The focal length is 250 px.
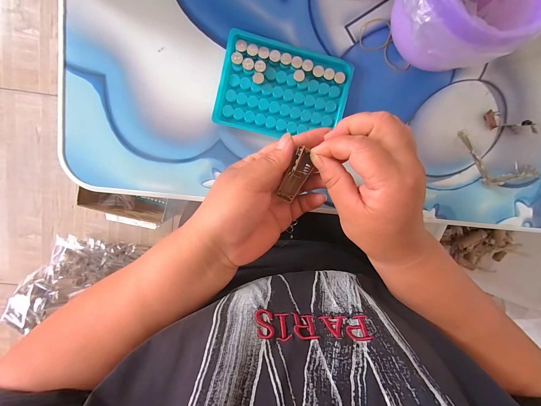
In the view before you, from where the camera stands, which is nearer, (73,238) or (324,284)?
(324,284)

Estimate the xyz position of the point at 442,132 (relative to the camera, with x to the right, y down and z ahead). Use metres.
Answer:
(0.194, -0.079, 0.277)

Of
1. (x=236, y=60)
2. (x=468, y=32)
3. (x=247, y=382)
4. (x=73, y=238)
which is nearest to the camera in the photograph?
(x=247, y=382)

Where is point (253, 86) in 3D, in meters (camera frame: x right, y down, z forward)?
(-0.018, -0.121, 0.256)

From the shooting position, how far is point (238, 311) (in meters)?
0.185

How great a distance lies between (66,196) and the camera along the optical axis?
2.514 ft

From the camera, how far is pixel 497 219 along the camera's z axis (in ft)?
0.963

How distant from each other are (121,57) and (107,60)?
1.5 centimetres

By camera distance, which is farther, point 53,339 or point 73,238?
point 73,238

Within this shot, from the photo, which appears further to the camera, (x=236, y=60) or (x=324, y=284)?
(x=236, y=60)

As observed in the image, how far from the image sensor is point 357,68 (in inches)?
10.37

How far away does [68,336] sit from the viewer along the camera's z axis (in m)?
0.190

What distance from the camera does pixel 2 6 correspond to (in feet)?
2.367

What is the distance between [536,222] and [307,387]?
1.126 ft

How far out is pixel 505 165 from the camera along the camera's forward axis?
11.03 inches

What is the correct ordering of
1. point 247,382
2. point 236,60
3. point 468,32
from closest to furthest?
point 247,382 < point 468,32 < point 236,60

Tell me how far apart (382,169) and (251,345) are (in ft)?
0.485

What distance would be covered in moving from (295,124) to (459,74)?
189 millimetres

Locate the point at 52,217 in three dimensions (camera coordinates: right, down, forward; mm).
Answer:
(-685, 45, 774)

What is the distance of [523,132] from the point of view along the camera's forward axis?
0.904 ft

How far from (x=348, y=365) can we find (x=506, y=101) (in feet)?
1.090

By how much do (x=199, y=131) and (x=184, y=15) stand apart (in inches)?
4.56

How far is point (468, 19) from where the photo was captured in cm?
17.6
